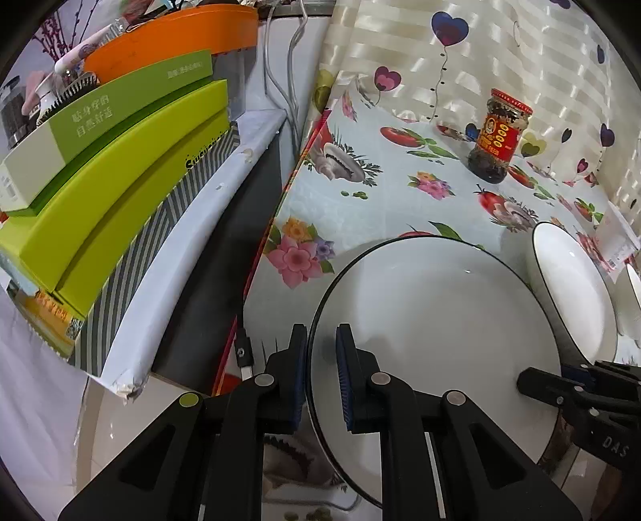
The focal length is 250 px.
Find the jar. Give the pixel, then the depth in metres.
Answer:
(499,135), 0.222 metres

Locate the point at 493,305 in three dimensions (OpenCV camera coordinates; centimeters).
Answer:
(13.2, 2.8, 15.1)

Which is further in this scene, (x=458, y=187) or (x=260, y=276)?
(x=458, y=187)

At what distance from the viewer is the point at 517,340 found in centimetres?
13.6

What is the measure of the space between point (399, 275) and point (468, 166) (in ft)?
0.900

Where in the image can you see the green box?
(101, 120)

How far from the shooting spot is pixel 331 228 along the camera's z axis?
198 mm

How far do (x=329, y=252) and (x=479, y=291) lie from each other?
0.392ft

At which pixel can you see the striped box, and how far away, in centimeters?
(152, 247), 17.2 centimeters

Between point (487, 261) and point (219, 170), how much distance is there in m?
0.288

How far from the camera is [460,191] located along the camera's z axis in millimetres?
251

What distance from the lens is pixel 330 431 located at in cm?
9.4

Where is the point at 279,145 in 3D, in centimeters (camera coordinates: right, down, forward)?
(-7.8, -24.3, 43.9)

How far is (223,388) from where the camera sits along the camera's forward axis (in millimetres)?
120

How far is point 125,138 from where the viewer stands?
4.47 inches

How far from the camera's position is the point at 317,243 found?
0.610 ft

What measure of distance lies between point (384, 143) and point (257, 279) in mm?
272

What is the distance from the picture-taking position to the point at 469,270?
0.522 ft

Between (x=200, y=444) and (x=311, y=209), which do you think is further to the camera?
(x=311, y=209)

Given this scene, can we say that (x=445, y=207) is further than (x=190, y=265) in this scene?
Yes
